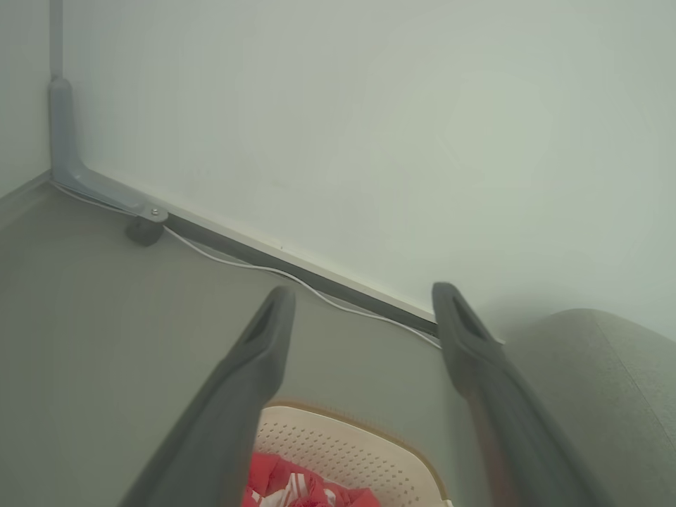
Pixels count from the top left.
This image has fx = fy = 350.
Q: How far does the surface at (317, 232) lie from the point of view of this shot (millimetres)? Tell me briefly.
A: About 723mm from the camera.
Q: Determine whether the surface at (7, 235) is located at a distance greater than 1000mm from the camera.
A: no
Q: For this image, determine the depth of the clothing located at (286, 485). Measure in millimetres. Answer in a sentence.
A: I'd say 439mm.
Q: Is the gap between the camera and the surface at (344, 274) smaller than 2000mm?
A: yes
Q: Does the surface at (102, 151) fall at a range of less than 1000mm from the camera?
A: yes
